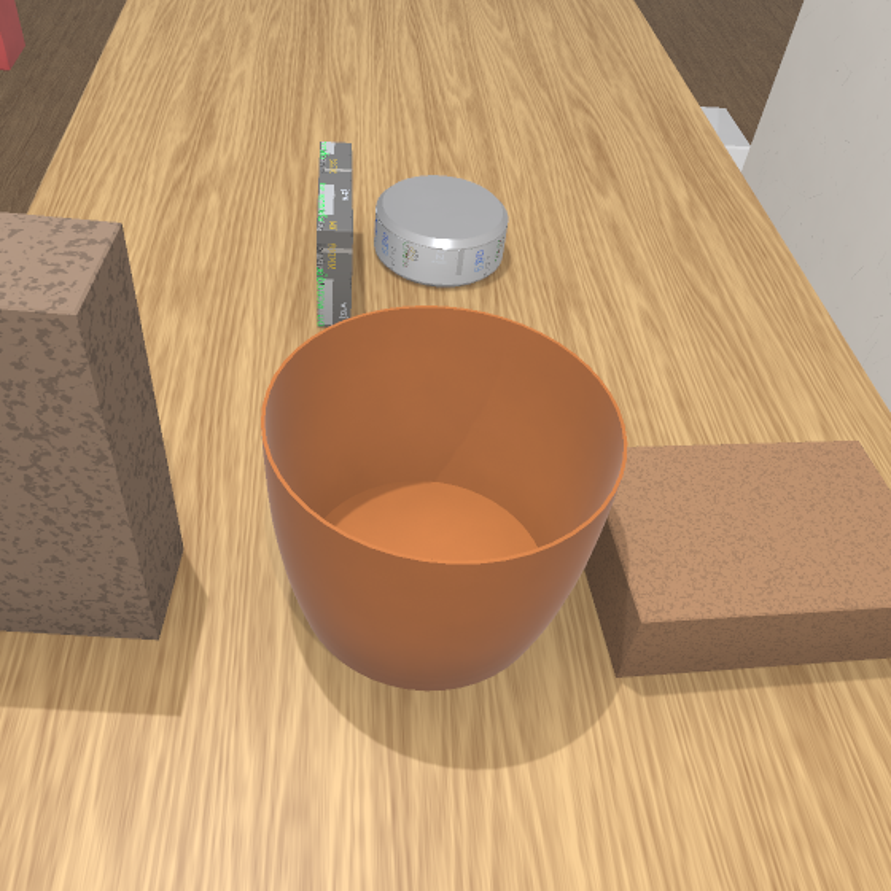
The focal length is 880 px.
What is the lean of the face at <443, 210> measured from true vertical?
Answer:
90 deg.
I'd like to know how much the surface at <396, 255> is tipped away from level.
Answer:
90 deg.
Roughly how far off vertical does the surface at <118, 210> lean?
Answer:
90 deg.
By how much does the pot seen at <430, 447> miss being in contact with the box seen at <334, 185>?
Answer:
11.5 centimeters.
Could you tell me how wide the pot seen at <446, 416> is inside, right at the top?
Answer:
13.2 centimeters.
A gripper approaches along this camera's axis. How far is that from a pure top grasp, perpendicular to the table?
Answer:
45 deg.
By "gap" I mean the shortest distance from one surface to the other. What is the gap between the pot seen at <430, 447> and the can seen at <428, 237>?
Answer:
15.6 centimeters.
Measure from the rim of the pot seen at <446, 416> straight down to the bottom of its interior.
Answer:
9.8 centimeters.
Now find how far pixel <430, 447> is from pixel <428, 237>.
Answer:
16.6 centimeters.
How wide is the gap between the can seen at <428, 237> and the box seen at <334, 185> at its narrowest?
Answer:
1.6 centimeters.
